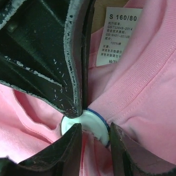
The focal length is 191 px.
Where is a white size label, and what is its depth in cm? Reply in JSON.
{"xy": [121, 36], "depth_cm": 12.8}
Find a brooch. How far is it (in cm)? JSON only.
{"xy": [88, 125], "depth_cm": 14.8}
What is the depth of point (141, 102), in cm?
13.4
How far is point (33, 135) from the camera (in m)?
0.16
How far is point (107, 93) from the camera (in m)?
0.14
